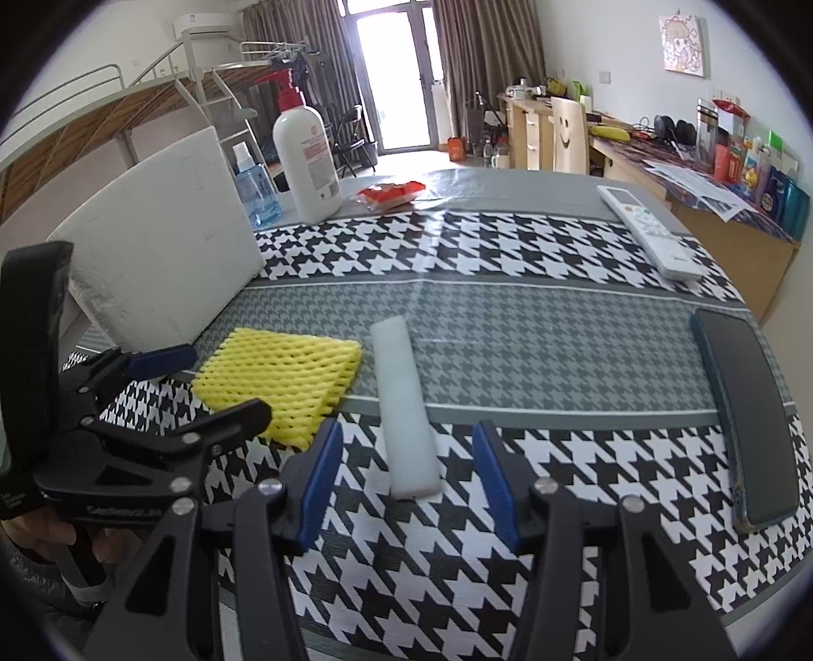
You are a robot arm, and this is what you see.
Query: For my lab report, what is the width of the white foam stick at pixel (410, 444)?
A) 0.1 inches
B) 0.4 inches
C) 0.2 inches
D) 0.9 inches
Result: D) 0.9 inches
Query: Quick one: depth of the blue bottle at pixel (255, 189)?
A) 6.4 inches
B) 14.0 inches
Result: B) 14.0 inches
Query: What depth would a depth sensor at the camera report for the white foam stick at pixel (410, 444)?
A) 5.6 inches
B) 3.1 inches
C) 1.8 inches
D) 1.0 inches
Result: A) 5.6 inches
